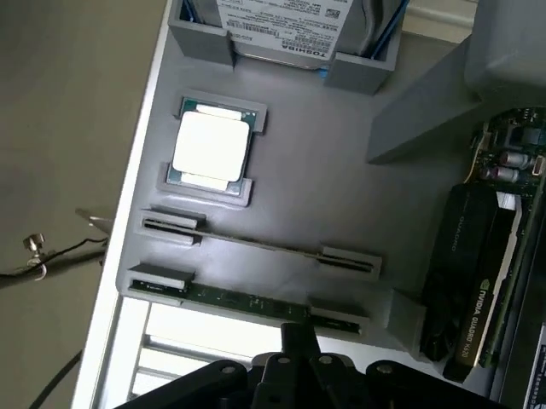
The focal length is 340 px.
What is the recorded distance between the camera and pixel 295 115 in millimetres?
218

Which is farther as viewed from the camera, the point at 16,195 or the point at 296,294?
the point at 16,195

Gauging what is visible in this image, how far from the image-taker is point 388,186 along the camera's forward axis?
217 mm

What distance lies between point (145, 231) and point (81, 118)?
109.9cm

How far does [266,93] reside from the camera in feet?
0.715

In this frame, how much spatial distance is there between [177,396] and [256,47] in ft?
0.599

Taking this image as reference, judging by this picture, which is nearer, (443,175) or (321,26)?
(321,26)

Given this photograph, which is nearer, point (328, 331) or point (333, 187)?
point (328, 331)

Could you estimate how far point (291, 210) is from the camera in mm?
217

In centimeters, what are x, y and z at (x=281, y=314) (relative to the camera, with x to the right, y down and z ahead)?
(0.5, 6.2, 19.5)

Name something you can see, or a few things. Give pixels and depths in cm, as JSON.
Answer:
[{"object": "ram", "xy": [240, 298], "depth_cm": 20.6}, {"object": "gray tray", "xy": [340, 195], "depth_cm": 21.7}]

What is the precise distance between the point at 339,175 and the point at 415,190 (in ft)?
0.167

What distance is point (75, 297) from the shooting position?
108.0cm

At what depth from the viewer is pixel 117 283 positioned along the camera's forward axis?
0.215 m

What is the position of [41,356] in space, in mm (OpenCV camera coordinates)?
(-750, 482, 1078)

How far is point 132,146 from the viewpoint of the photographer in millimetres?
220

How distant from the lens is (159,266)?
215mm

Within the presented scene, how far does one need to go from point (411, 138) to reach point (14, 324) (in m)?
1.366
